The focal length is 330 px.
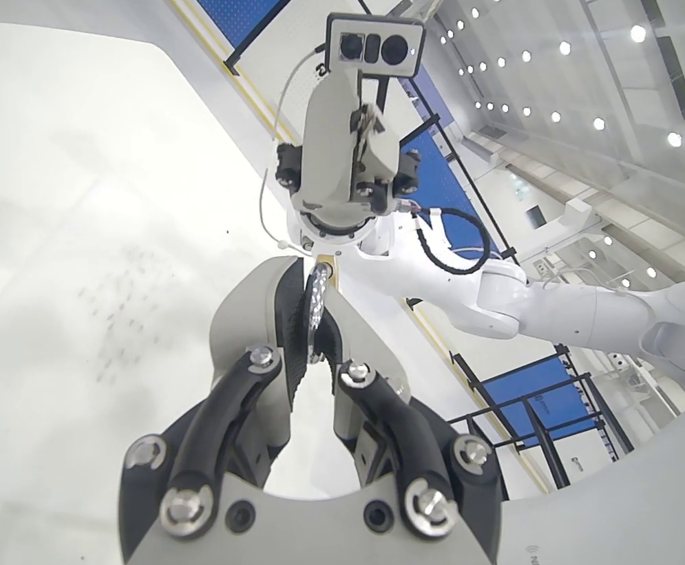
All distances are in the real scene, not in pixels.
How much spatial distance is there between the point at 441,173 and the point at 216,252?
2.976 meters

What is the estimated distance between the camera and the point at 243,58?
261.8cm

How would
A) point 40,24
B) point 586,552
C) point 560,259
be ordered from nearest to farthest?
point 586,552
point 40,24
point 560,259

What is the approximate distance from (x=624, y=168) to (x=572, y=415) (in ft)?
13.556

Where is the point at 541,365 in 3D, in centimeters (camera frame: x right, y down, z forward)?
(247.7, 103.0, 418.9)

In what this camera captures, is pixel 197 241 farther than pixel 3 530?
Yes

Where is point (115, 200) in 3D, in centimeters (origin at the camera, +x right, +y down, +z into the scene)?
(-23.8, -8.6, 32.5)

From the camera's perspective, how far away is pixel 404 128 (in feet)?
9.410

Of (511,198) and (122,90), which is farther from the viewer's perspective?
(511,198)

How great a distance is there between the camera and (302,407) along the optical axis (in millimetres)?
443

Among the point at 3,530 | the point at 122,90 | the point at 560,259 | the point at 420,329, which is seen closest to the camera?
the point at 3,530

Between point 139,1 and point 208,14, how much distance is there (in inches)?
23.47

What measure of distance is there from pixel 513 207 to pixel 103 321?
6.853 meters

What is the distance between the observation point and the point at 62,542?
0.174m

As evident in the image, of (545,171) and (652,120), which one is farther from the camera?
(545,171)

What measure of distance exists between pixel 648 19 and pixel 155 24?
5.772 metres

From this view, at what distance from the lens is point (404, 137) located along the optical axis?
290.6 cm

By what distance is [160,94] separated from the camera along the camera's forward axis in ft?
1.590

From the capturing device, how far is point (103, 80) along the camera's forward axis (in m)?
0.388

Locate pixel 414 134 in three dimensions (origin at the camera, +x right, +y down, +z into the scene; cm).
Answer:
(61.6, -126.3, 286.6)

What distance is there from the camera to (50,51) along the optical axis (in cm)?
33.4

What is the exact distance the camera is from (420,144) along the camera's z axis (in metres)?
2.931

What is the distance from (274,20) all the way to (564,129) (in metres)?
5.719
